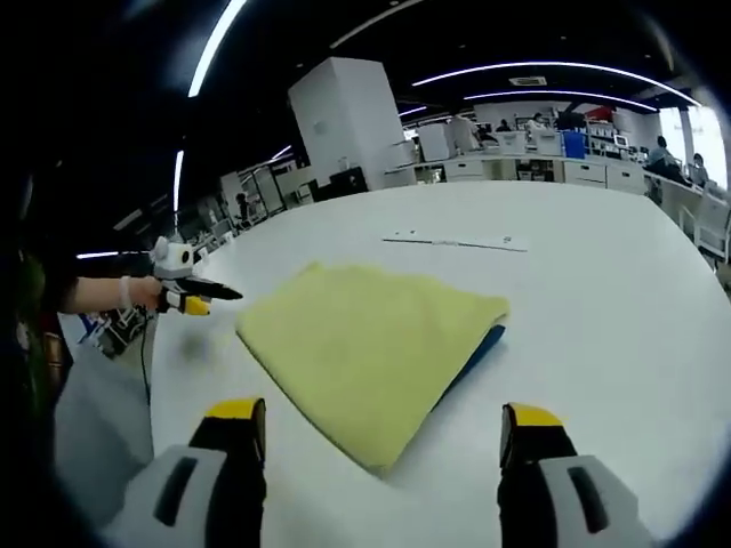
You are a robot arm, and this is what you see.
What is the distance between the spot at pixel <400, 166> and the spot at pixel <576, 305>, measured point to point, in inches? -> The distance is about 105.2 inches.
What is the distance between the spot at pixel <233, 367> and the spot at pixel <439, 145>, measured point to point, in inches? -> The distance is about 98.8 inches.
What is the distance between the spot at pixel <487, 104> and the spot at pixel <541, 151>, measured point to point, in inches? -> The distance is about 219.1 inches.
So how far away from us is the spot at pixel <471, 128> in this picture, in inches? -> The spot at pixel <471, 128> sits about 129.6 inches away.
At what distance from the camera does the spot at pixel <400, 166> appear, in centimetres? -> 244.9 centimetres from the camera.
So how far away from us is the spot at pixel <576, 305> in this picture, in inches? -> Depth: 7.8 inches.
